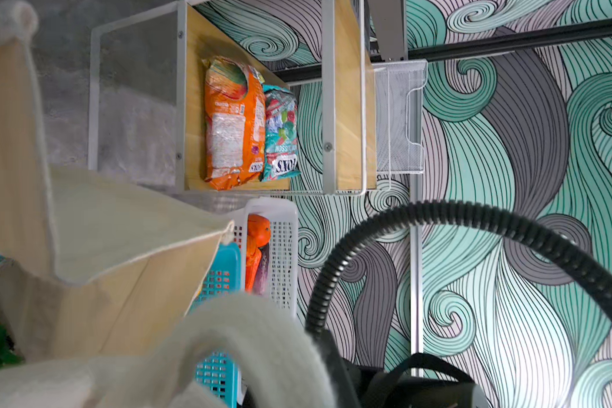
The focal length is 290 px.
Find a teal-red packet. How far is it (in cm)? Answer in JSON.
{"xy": [280, 139], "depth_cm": 48.1}
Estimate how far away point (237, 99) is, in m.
0.360
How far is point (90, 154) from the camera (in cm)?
38.7
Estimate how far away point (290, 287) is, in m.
0.758
